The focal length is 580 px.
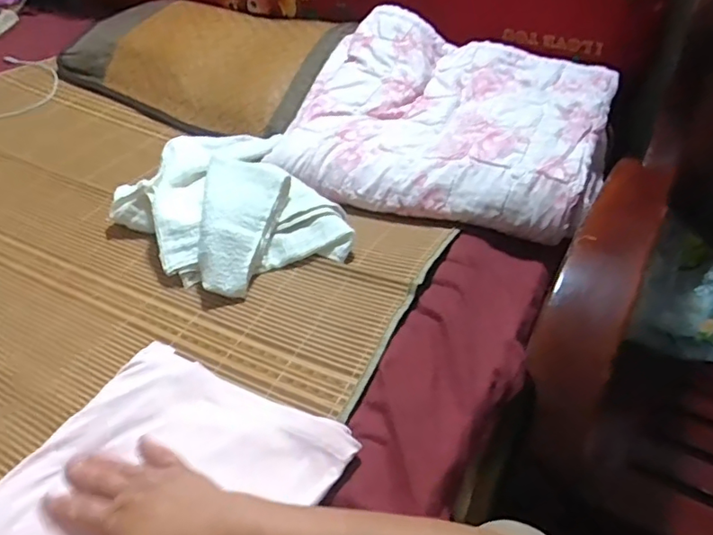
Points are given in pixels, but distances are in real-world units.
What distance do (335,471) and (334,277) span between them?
253 millimetres

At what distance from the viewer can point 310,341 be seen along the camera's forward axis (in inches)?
24.70

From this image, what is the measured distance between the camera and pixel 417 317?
25.05 inches

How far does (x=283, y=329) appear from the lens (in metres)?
0.645

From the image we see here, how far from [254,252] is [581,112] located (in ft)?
1.553

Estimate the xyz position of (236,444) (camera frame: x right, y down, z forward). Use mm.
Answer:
(-110, 162, 531)

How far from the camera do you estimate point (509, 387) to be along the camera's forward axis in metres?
0.601

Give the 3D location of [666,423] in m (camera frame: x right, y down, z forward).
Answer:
(0.358, 0.180, 0.675)

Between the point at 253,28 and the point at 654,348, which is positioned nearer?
the point at 654,348

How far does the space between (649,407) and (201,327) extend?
53.2 cm

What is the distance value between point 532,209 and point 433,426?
0.991 feet

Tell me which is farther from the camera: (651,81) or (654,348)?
(651,81)

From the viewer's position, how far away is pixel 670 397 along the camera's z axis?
2.331 feet

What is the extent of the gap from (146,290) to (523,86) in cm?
59.9

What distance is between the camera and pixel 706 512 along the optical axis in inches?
23.62

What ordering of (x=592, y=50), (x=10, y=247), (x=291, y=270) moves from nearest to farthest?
(x=291, y=270)
(x=10, y=247)
(x=592, y=50)

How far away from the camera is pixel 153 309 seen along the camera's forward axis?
690 millimetres

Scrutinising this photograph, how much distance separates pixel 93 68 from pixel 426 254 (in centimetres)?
81.7

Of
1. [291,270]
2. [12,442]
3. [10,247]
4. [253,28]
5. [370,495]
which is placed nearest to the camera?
[370,495]

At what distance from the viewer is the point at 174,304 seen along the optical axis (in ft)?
2.269

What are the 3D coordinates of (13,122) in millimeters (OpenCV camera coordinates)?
(-612, -258, 1035)

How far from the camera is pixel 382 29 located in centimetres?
94.3

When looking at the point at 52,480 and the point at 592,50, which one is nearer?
the point at 52,480
